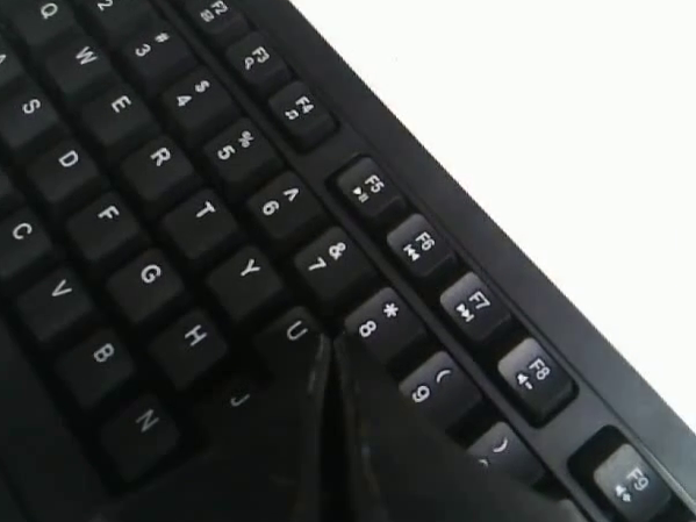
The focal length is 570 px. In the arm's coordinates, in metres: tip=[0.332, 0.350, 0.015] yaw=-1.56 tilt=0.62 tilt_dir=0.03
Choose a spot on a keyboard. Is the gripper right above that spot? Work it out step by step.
Keyboard: pixel (188, 198)
Spot straight below the gripper: (330, 406)
Error right in the picture: about -0.034 m
Error up in the picture: about 0.048 m
Picture right, in the arm's axes = (cos(yaw), sin(yaw)) = (cos(-1.56), sin(-1.56)) = (0.011, -1.000)
Picture up, in the arm's axes = (-sin(yaw), cos(yaw)) = (1.000, 0.011)
Move = error right * picture right + error up * picture up = -0.034 * (0.011, -1.000) + 0.048 * (1.000, 0.011) = (0.048, 0.035) m
New position = tip + move = (0.332, 0.350) + (0.048, 0.035) = (0.380, 0.385) m
Length of the move = sqrt(0.048^2 + 0.035^2) = 0.059 m
Lined up (within 0.02 m)? 0.059 >= 0.02, so no
